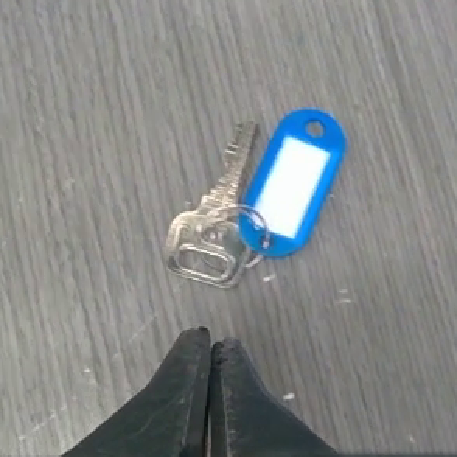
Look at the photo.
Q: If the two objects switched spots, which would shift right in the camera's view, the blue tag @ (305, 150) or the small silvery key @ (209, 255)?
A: The small silvery key.
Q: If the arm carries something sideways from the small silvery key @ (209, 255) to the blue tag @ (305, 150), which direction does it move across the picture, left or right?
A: Right.
